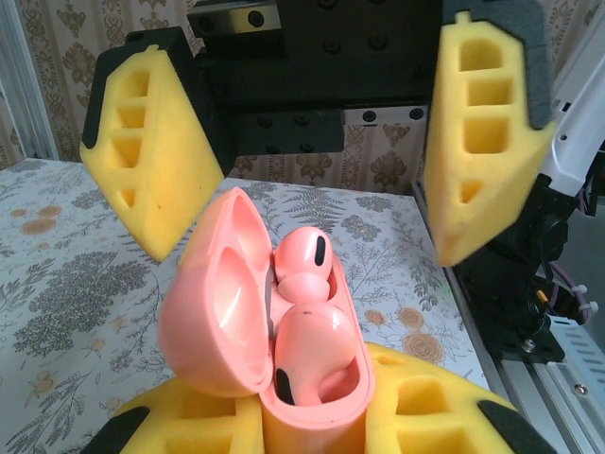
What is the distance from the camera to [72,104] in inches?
26.86

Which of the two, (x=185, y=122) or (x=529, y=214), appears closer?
(x=185, y=122)

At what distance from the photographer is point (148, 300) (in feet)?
1.251

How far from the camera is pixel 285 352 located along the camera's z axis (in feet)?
0.210

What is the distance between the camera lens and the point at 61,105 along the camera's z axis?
0.685 meters

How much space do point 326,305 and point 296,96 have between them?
0.106m

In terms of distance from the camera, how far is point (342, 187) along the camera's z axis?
0.723 meters

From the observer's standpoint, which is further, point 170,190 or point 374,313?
point 374,313

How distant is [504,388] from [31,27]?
0.855 m

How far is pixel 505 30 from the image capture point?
95mm

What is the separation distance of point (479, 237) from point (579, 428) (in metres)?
0.313

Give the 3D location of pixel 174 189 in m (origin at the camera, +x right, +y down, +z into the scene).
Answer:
(-0.042, -0.012, 0.119)

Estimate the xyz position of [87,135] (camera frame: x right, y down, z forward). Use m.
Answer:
(-0.067, -0.028, 0.112)

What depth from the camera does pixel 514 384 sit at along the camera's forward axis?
1.074ft

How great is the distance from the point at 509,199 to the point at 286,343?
6.4cm

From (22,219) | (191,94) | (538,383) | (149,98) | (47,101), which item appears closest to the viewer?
(149,98)

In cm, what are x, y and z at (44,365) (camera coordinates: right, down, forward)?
(-21.9, 11.6, 30.6)

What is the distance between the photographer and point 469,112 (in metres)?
0.090

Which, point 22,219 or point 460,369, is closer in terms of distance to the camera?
point 460,369

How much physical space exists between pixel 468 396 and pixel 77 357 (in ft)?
1.144

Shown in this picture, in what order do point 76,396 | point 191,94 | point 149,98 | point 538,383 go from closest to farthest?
1. point 149,98
2. point 191,94
3. point 76,396
4. point 538,383

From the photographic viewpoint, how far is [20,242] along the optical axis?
17.70 inches

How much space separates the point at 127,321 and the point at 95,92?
294 mm
